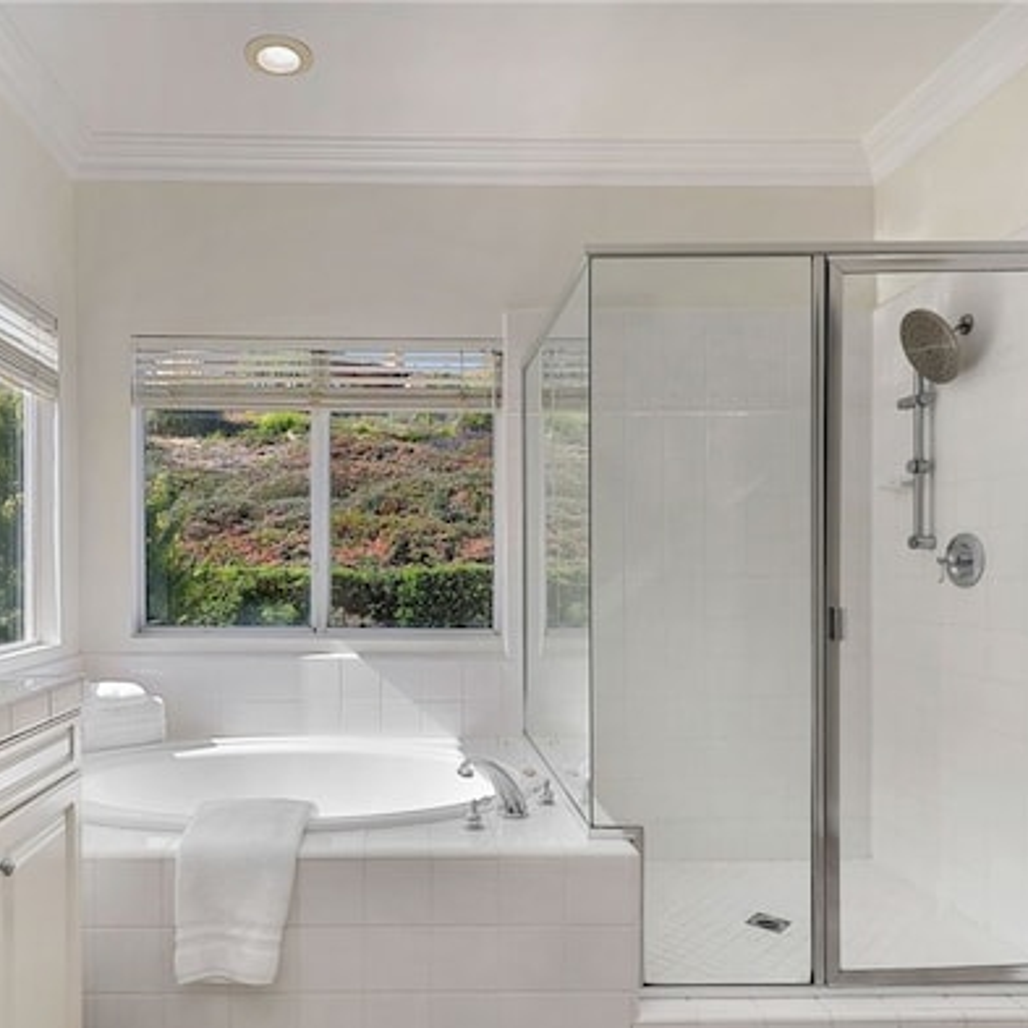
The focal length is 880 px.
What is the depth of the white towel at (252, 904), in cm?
186.4
